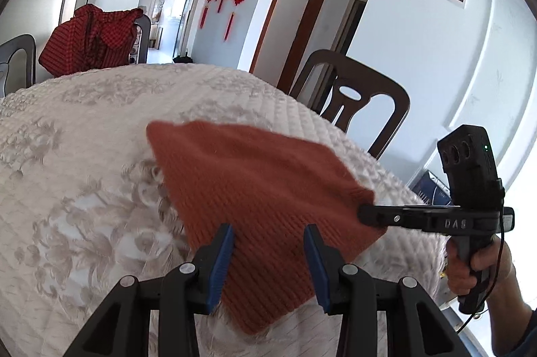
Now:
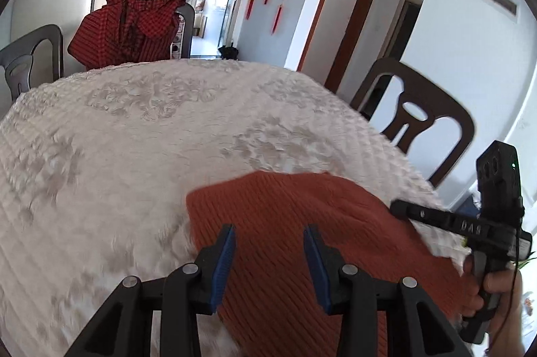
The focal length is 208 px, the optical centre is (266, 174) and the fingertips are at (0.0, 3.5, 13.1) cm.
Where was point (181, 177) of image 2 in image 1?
[139, 139]
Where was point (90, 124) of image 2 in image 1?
[67, 113]
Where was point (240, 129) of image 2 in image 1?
[184, 109]
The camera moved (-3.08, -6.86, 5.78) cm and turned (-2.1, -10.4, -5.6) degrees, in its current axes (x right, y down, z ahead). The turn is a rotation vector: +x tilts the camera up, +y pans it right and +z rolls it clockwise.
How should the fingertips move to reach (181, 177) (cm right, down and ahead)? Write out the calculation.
Same point in image 1: (139, 139)
Lens distortion: too large to triangulate
Estimated depth ≈ 18.3 cm
Right of the camera ≈ -7.9 cm
Down from the camera ≈ 0.4 cm
From the fingertips = (right, down, depth) − fingertips = (-7.9, 0.4, 18.3) − (0.0, 3.5, 13.1) = (-7.9, -3.1, 5.2) cm
Between the fingers? no
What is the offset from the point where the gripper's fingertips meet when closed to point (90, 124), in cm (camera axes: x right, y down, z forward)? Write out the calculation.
Same point in image 1: (67, 113)
Lens distortion: too large to triangulate
Estimated depth ≈ 19.8 cm
Right of the camera ≈ -23.6 cm
Down from the camera ≈ -6.6 cm
From the fingertips = (right, down, depth) − fingertips = (-23.6, -6.6, 19.8) − (0.0, 3.5, 13.1) = (-23.6, -10.1, 6.7) cm
Between the fingers? no
